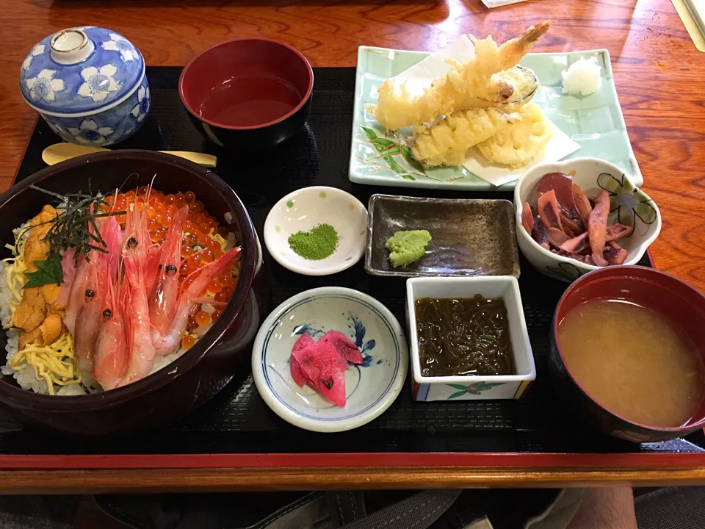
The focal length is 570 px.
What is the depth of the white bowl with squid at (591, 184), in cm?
44.5
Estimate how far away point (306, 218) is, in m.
0.484
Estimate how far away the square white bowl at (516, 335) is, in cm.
38.7
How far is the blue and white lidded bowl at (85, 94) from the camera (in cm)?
46.1
